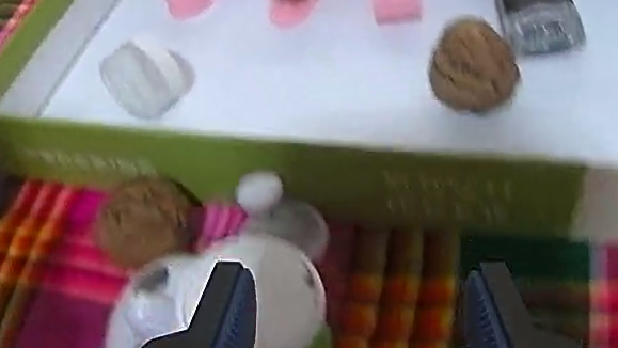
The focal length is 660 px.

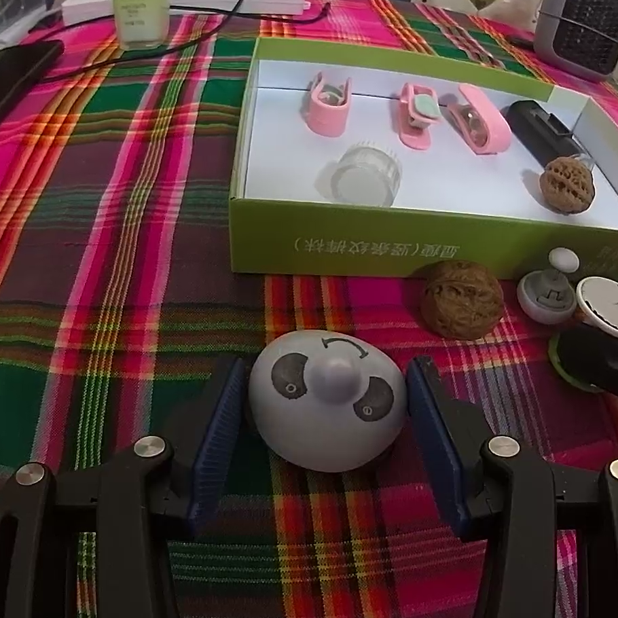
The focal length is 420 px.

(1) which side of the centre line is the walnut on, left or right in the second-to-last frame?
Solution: Right
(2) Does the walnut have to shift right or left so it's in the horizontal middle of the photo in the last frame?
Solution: Left
